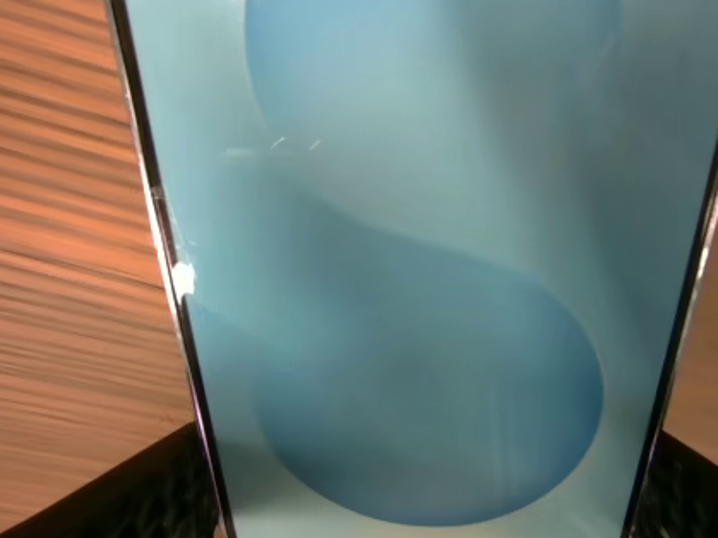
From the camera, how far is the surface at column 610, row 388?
approximately 7.8 centimetres

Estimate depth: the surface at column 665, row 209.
approximately 6.6 centimetres

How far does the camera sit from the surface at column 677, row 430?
approximately 8.8 centimetres

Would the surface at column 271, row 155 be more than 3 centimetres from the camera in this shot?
yes

